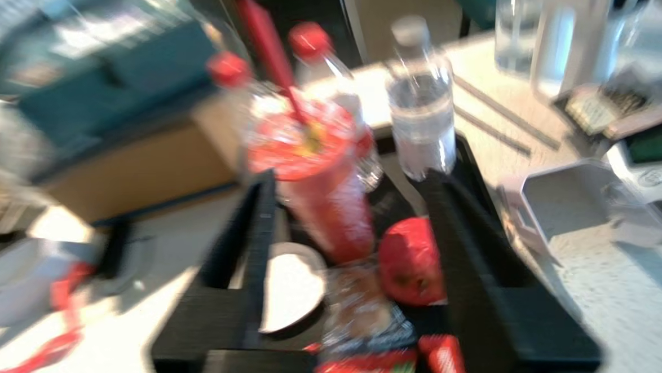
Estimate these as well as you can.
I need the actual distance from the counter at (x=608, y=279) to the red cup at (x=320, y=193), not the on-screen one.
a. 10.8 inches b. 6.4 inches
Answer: a
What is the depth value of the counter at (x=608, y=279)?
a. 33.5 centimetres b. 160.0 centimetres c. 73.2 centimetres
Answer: a
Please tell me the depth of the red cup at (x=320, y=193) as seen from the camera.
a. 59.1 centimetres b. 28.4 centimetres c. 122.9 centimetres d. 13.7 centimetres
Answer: b
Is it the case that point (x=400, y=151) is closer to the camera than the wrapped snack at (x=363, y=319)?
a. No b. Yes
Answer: a
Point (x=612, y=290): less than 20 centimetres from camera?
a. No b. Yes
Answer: a
